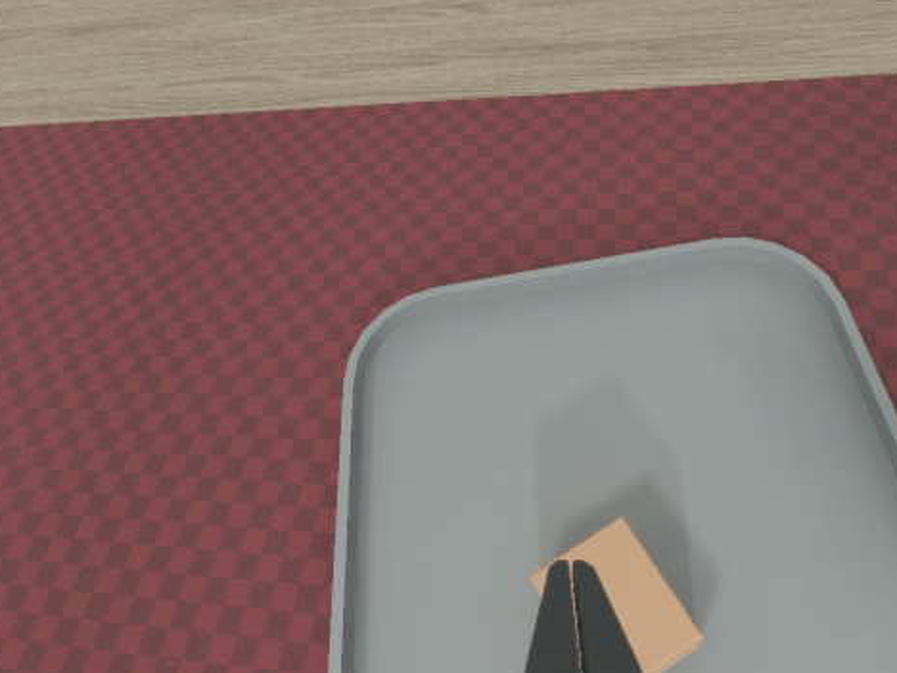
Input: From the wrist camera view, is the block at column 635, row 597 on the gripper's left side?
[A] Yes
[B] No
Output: B
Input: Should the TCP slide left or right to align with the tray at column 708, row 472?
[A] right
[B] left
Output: A
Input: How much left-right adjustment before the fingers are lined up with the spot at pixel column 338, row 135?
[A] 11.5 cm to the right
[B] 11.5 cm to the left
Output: B
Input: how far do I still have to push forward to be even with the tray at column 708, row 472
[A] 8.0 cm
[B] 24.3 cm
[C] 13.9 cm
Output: C
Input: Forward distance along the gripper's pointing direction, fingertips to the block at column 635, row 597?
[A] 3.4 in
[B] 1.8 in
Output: A
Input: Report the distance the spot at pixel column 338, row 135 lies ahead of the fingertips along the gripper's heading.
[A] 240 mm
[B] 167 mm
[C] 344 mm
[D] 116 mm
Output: C
